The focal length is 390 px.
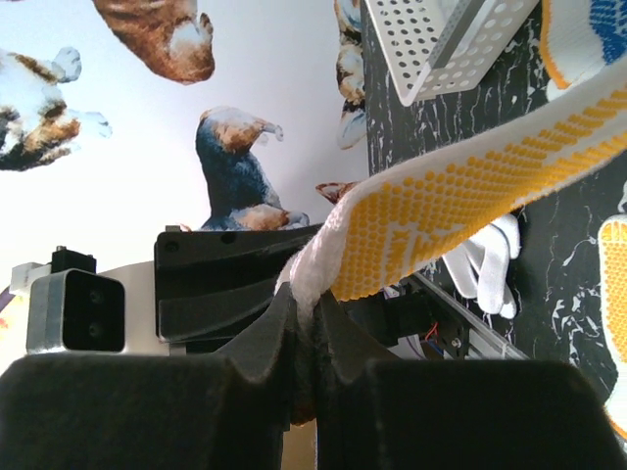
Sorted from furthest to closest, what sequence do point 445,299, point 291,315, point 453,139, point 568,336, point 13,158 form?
point 13,158 → point 445,299 → point 453,139 → point 568,336 → point 291,315

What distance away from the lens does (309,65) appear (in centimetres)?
75.2

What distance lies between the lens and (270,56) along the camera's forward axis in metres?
0.731

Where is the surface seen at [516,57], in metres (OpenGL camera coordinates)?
(0.185, 0.166, -0.346)

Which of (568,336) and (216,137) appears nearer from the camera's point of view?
(568,336)

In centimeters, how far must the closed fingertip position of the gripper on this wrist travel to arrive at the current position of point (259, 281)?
8.7

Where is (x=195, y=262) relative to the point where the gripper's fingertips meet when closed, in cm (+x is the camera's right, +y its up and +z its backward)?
(-6.4, 0.6, -6.6)

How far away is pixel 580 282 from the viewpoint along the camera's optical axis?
32.0 cm

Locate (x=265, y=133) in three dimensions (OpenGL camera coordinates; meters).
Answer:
(-0.097, 0.212, -0.770)

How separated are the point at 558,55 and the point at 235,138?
58.9 centimetres

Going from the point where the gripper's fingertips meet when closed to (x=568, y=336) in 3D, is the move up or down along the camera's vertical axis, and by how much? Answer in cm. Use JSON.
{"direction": "down", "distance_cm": 6.8}

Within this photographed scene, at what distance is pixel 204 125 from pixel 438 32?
469 millimetres

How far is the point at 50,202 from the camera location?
71.3 cm

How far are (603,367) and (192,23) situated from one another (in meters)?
0.768

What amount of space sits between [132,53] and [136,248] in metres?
0.364

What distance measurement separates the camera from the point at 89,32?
25.67 inches

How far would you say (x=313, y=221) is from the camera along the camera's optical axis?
2.785ft

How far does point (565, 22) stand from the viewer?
0.268 m

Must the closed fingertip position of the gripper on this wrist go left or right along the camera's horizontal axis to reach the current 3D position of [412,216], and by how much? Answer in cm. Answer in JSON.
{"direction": "right", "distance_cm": 3.6}

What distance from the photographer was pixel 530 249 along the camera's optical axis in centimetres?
37.0

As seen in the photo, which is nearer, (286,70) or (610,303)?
(610,303)

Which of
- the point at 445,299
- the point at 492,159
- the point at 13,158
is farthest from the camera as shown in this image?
the point at 13,158

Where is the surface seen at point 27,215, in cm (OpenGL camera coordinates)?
(-53.6, 4.4, -71.1)

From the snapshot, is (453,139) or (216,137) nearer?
(453,139)

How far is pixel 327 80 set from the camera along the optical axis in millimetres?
769

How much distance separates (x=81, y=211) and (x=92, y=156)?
0.355 ft

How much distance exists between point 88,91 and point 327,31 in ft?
1.492
